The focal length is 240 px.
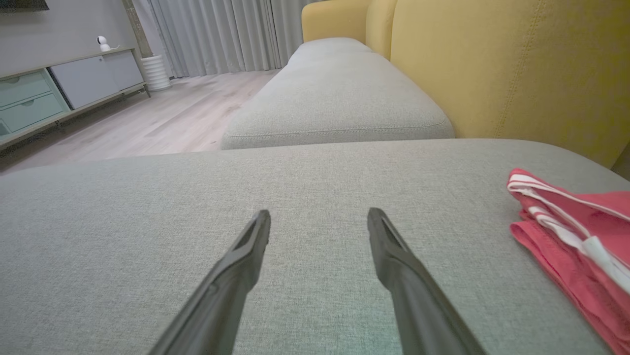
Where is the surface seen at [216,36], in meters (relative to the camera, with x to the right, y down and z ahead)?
(-1.312, -2.128, 3.160)

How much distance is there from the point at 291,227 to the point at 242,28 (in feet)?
12.29

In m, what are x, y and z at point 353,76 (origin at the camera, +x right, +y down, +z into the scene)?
(0.122, -0.390, 0.780)

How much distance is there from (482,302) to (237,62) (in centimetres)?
390.0

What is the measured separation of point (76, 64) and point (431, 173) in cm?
270.2

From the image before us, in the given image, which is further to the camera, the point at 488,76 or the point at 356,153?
the point at 488,76

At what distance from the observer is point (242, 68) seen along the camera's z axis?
11.076 feet

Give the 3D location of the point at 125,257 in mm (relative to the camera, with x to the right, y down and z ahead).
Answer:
(-163, 52, 205)

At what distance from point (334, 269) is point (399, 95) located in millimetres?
569

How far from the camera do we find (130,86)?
234.1cm

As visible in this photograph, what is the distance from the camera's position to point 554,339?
0.439 ft

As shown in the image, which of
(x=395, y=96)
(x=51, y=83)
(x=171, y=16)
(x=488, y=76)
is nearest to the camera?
(x=488, y=76)

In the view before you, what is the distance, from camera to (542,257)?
0.554ft

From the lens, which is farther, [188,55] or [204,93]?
[188,55]

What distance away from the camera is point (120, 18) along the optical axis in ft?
8.37

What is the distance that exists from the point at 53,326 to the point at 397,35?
146.6 centimetres

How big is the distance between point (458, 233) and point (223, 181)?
0.25 metres

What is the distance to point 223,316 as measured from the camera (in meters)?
0.06

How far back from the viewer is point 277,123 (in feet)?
1.83

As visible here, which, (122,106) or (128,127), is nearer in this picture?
(128,127)

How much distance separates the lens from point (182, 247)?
0.683ft

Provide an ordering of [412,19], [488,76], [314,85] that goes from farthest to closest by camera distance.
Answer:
1. [412,19]
2. [314,85]
3. [488,76]

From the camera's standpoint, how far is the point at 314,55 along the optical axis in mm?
1253
